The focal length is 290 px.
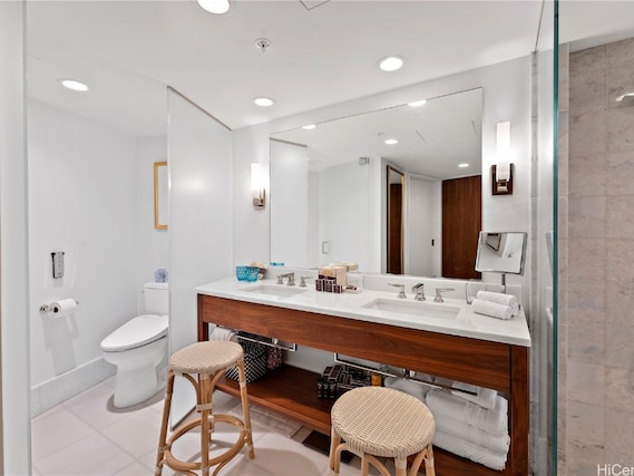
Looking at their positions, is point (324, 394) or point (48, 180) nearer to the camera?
point (324, 394)

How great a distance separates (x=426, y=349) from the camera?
1.25 m

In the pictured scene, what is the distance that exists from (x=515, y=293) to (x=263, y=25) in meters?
1.82

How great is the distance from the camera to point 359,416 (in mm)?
957

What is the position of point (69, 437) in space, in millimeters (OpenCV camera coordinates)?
(-1474, 1195, 1819)

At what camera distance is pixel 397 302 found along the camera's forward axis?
5.46ft

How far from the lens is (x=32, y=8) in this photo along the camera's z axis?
1252 millimetres

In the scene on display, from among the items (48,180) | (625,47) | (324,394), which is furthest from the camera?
(48,180)

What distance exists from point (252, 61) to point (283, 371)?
2.04 meters

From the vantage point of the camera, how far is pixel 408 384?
1.52m

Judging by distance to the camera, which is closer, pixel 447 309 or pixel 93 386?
pixel 447 309

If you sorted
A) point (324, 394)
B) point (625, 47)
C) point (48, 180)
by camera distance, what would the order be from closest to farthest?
point (625, 47) < point (324, 394) < point (48, 180)

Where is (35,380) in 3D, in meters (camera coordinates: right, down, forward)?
(-1.95, 0.99, 2.13)

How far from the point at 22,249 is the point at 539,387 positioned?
1.70 meters

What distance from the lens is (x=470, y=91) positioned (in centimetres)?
160

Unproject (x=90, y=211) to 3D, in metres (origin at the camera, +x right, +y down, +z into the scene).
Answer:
(-1.85, -0.22, 2.49)

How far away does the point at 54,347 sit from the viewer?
2240 millimetres

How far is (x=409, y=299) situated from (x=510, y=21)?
142cm

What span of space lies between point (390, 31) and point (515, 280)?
1.40m

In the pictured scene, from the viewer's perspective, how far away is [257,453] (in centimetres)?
162

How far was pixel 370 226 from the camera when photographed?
6.46ft

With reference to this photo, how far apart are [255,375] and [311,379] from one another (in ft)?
1.28

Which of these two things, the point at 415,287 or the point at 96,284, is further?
the point at 96,284
